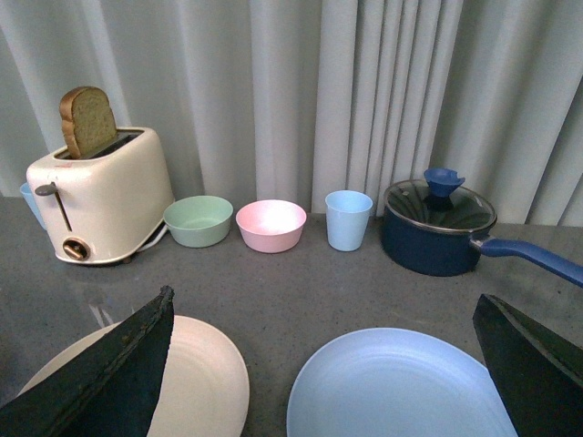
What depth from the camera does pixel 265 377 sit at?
39.8cm

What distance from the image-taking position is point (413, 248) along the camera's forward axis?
53.8 cm

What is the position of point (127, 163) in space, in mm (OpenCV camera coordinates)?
(-249, -91, 549)

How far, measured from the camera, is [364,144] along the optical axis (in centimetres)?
63.6

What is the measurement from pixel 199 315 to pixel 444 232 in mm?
351

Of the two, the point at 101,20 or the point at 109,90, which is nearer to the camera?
the point at 101,20

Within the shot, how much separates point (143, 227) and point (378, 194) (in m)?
0.425

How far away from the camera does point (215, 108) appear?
62.9cm

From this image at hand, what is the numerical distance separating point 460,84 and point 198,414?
60.8cm

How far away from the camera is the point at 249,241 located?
598mm

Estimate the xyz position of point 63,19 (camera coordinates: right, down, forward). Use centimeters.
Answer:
(-38.6, -34.4, 60.7)

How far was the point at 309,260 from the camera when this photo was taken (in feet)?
1.913

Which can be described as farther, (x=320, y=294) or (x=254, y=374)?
(x=320, y=294)

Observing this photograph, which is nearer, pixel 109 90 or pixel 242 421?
pixel 242 421

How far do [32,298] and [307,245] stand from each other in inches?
16.27

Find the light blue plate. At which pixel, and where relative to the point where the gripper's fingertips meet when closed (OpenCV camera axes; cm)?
[401, 382], offset (10.9, 14.8, 28.5)

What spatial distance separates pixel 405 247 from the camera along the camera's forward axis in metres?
0.548

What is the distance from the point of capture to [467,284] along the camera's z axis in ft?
1.751
